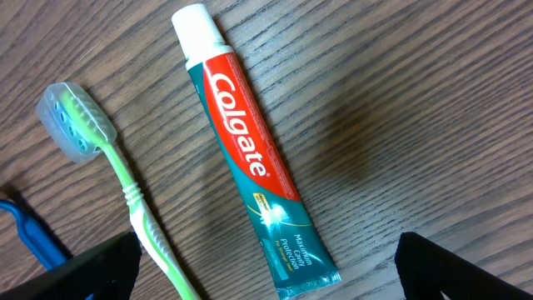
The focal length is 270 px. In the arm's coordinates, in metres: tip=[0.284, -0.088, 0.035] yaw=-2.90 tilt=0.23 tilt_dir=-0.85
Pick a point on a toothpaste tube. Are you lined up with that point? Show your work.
Toothpaste tube: pixel (254, 158)
Spot straight below the gripper: (271, 210)
Gap right in the picture ≈ -0.007 m
Gap up in the picture ≈ 0.024 m
Picture right, in the arm's axes = (cos(yaw), sin(yaw)) = (cos(-2.90), sin(-2.90)) = (-0.971, -0.239)
Picture up, in the arm's axes = (-sin(yaw), cos(yaw)) = (0.239, -0.971)
Move = gap right * picture right + gap up * picture up = -0.007 * (-0.971, -0.239) + 0.024 * (0.239, -0.971) = (0.013, -0.022) m
Goal = tip + move = (0.284, -0.088) + (0.013, -0.022) = (0.297, -0.110) m
Length of the move = sqrt(0.013^2 + (-0.022)^2) = 0.026 m
Lined up (within 0.02 m)? 0.026 >= 0.02, so no
